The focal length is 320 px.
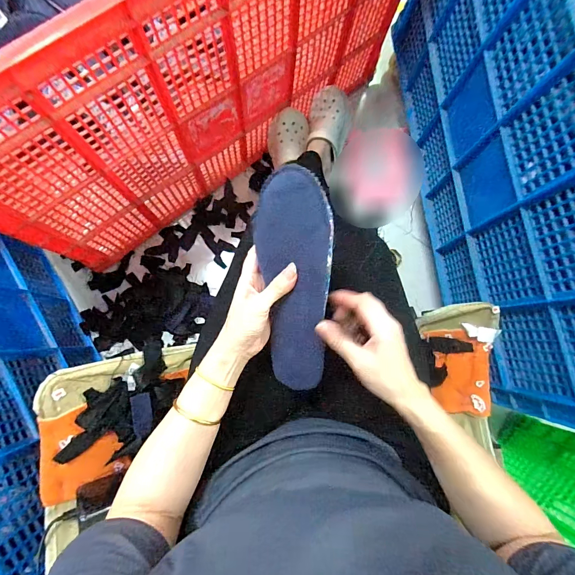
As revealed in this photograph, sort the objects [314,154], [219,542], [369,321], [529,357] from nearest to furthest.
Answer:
[219,542]
[369,321]
[529,357]
[314,154]

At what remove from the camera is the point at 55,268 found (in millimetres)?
834

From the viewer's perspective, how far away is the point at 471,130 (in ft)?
2.068

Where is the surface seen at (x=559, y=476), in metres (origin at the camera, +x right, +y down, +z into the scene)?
(0.577, 0.400, 0.682)

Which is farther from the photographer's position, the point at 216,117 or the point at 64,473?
the point at 216,117

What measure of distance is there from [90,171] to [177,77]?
0.721ft

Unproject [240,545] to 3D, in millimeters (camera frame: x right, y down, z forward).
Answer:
(-35, 191, 238)

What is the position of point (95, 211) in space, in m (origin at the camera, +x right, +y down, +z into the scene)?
(-0.396, -0.157, 0.665)

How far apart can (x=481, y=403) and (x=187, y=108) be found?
699mm

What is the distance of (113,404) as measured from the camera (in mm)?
439

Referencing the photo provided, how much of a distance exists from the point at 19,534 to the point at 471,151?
94.0 centimetres

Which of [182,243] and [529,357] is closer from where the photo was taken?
[529,357]

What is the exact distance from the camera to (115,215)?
28.39 inches

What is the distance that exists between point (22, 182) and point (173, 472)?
0.485 meters

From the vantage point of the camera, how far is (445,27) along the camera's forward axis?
0.686m

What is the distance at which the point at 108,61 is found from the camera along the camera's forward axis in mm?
436

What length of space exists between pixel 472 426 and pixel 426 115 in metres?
0.718

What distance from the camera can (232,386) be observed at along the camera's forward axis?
1.229 feet

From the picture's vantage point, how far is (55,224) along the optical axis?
61.7 cm

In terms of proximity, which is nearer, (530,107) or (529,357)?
(530,107)

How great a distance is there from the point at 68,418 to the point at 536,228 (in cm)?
72.4

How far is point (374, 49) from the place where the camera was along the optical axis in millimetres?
927

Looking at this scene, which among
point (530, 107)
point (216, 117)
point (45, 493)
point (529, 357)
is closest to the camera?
point (45, 493)
